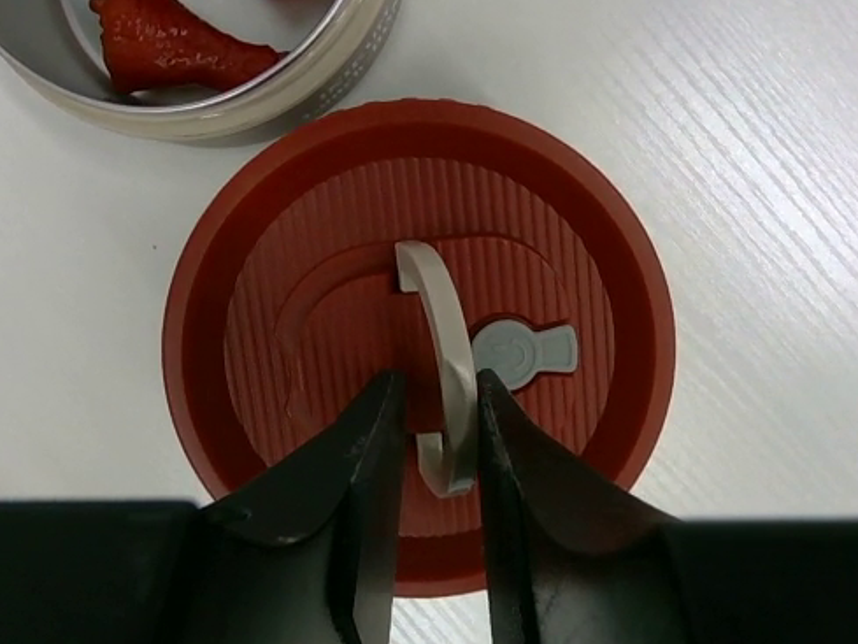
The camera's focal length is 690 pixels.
[request] Sorting the image centre and the red lid at <299, 316> by x descending, which comes first, the object or the centre?
A: the centre
B: the object
[reply] A
[request] If the photo were mistakenly rotated 180 degrees and then flipped left-to-right, which side of centre would the red lid at <299, 316> be on, right or left?
A: right
B: left
[reply] B
